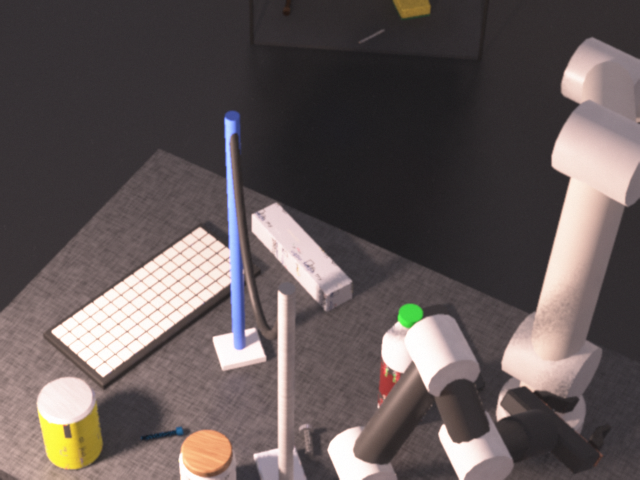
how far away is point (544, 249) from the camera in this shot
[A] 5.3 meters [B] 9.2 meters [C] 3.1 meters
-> [C] 3.1 meters
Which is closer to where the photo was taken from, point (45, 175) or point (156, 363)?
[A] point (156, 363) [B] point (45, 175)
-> [A] point (156, 363)
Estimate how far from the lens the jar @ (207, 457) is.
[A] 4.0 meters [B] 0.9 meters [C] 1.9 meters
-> [C] 1.9 meters
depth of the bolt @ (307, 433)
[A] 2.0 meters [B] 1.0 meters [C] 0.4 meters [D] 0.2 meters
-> [A] 2.0 meters
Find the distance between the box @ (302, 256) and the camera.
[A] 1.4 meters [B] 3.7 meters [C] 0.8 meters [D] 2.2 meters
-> [D] 2.2 meters
